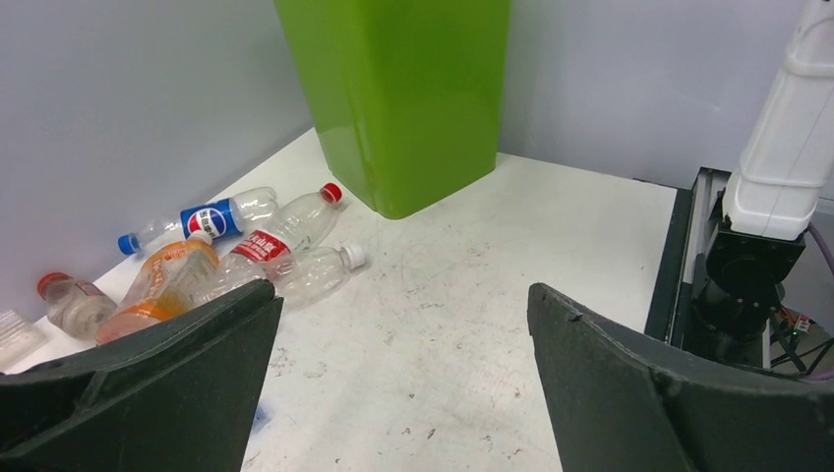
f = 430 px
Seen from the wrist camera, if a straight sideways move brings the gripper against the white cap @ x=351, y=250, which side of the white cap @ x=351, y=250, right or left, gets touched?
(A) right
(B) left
A

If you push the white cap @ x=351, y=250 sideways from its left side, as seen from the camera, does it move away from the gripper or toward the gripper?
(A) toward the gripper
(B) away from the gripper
A

